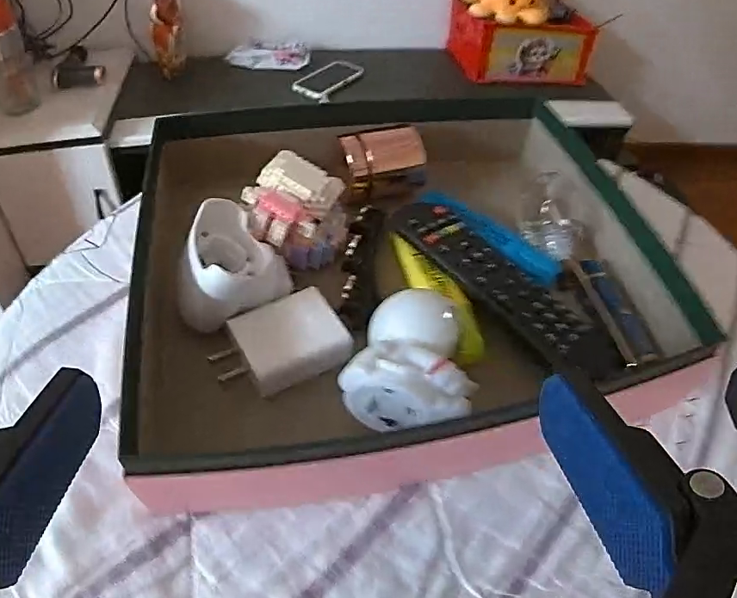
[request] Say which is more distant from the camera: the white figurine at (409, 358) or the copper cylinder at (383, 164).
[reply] the copper cylinder
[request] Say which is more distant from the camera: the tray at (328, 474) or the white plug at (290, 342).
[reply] the white plug
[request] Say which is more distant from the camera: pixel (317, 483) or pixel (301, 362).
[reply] pixel (301, 362)
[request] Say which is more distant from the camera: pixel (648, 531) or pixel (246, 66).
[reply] pixel (246, 66)
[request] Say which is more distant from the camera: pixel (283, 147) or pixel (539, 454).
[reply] pixel (283, 147)
